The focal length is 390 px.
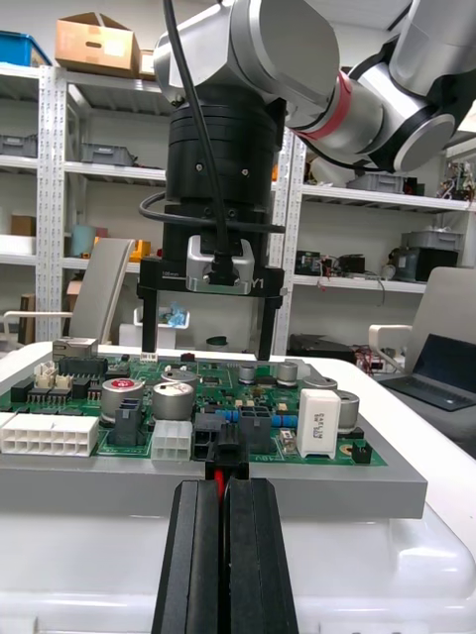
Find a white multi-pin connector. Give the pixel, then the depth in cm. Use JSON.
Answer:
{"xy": [50, 432], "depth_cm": 14.6}

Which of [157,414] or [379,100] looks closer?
[157,414]

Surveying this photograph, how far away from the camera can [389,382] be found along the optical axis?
63.17 inches

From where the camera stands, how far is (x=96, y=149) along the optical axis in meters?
2.224

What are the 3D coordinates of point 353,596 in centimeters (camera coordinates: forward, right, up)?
(14.9, 4.6, -11.0)

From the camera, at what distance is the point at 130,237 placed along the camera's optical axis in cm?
279.6

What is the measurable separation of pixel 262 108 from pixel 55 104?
2320mm

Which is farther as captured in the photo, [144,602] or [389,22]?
[389,22]

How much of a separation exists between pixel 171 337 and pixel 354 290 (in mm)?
1464

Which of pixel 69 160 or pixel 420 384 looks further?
pixel 69 160

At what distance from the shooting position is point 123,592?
0.473 ft

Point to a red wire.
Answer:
(220, 486)

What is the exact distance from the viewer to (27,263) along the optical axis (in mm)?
2295

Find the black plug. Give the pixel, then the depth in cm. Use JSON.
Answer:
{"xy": [225, 449], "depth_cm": 12.5}

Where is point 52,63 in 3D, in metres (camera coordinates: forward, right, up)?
(2.294, -1.088, 1.505)

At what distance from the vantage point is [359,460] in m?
0.158

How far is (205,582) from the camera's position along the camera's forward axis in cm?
7.9

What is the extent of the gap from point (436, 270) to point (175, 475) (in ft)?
6.333

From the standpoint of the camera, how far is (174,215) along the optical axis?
0.969ft

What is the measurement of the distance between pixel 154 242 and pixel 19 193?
909 millimetres
